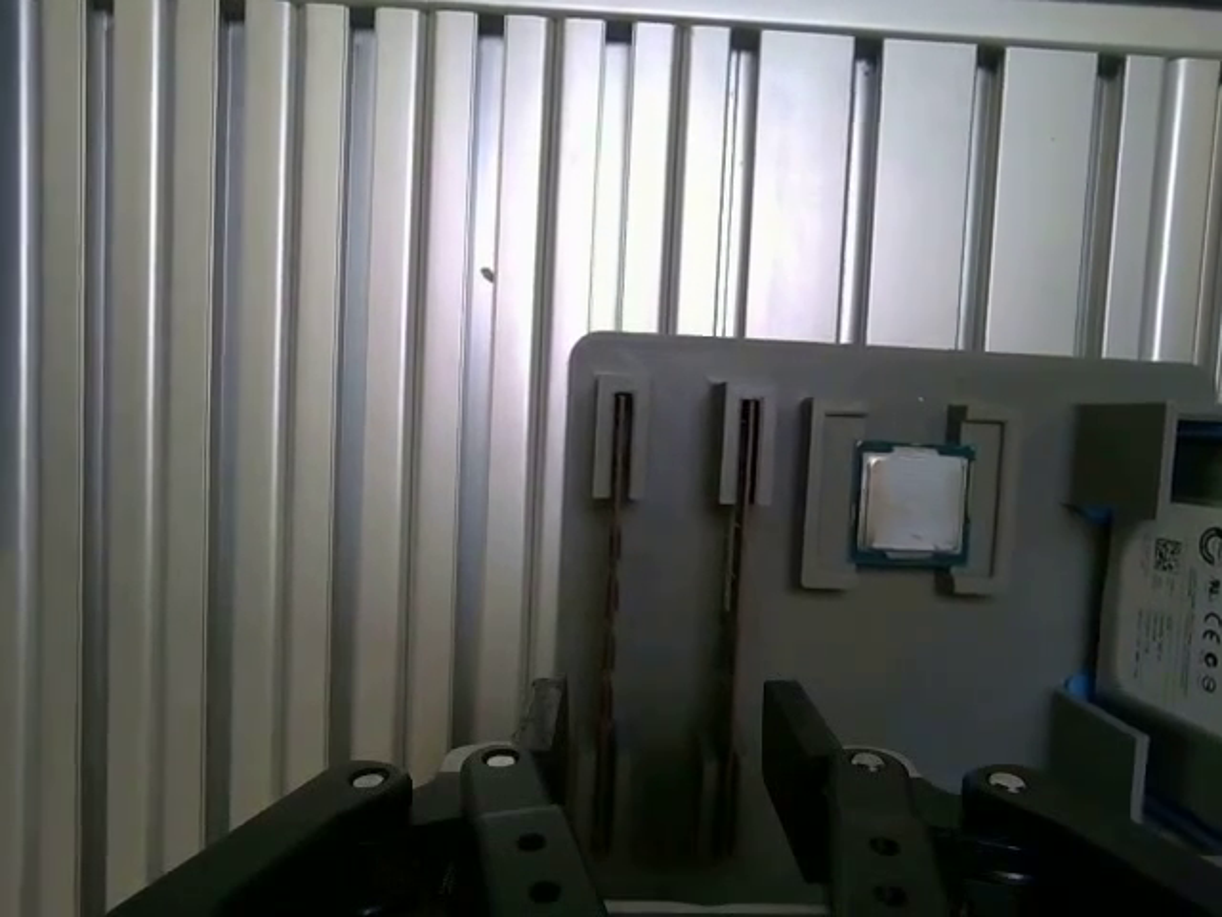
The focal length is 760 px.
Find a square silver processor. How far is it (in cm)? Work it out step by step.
Pixel: (913, 488)
Opposite edges: (909, 556), (916, 448)
Apparent size = sqrt((916 - 909)^2 + (556 - 448)^2) = 108 px
Actual size ≈ 3.3 cm
Distance = focal length * actual size / apparent size = 760 * 3.3 / 108 = 23.2 cm
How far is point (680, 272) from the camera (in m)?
0.238
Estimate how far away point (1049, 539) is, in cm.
24.0
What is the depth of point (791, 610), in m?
0.239
